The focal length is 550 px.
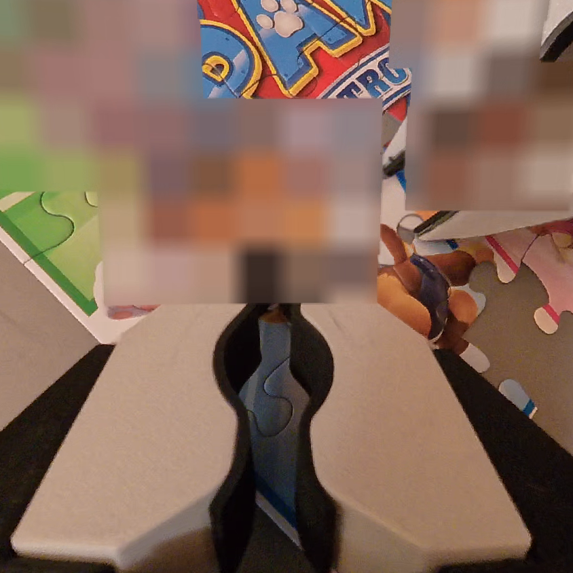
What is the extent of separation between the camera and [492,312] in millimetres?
174

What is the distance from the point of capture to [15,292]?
0.438 feet

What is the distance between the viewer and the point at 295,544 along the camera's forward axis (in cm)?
13.8

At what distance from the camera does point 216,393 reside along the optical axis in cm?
8.6

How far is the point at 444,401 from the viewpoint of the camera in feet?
0.28

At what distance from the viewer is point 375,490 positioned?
0.07 metres
